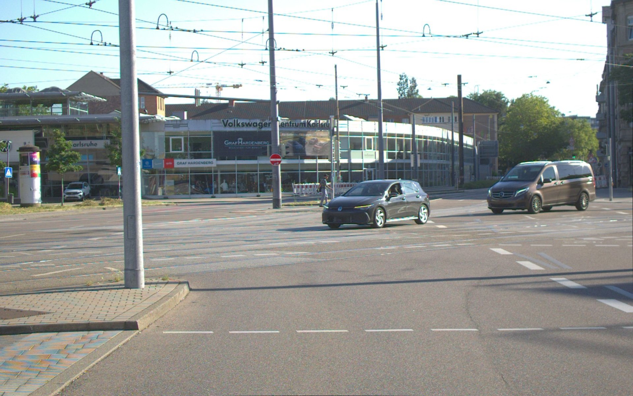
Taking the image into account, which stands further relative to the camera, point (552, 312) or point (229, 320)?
point (552, 312)

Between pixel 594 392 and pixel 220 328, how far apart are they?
4737mm

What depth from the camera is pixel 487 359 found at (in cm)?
1002

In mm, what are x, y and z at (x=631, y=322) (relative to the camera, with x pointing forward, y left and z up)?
(12753, -3585, -1438)

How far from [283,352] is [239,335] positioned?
1.29m

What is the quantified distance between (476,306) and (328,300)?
1939 millimetres

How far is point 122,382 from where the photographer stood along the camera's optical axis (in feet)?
28.4

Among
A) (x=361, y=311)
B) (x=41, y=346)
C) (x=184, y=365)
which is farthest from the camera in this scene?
(x=361, y=311)

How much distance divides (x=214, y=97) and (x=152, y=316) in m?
45.8

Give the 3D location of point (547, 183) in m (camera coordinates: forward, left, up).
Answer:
(42.50, -8.77, 0.39)

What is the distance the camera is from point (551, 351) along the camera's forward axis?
10.5 metres

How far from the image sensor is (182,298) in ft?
45.5

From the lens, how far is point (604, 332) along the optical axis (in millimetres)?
11790

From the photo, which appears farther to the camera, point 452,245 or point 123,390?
point 452,245

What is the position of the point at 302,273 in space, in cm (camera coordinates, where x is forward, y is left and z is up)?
(1859, 19, -129)

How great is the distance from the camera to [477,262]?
67.1 feet

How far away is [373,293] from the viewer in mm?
15745

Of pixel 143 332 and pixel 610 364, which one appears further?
pixel 143 332

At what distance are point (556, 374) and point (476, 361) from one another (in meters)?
0.78

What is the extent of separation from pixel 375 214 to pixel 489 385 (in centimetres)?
2464

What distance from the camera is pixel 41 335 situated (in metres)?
11.3

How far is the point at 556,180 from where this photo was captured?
42.4 metres

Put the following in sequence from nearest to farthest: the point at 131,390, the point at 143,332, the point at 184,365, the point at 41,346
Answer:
1. the point at 131,390
2. the point at 184,365
3. the point at 41,346
4. the point at 143,332
